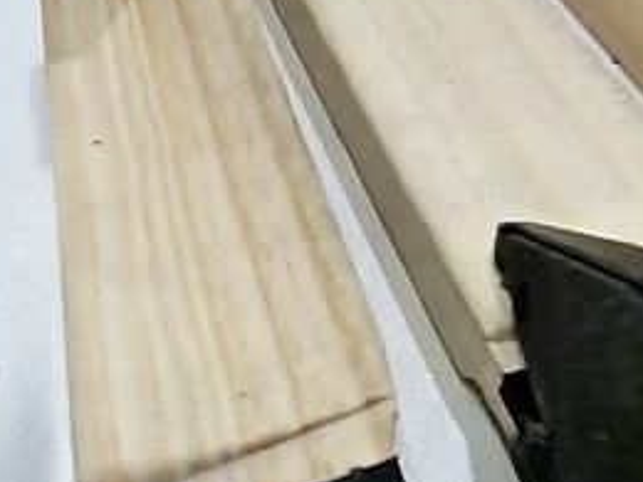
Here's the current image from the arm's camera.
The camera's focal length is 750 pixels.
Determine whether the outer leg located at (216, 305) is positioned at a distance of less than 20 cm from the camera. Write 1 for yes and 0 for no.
1

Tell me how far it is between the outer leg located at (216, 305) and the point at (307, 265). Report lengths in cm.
~1.4 cm.

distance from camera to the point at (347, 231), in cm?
~12.9 cm.

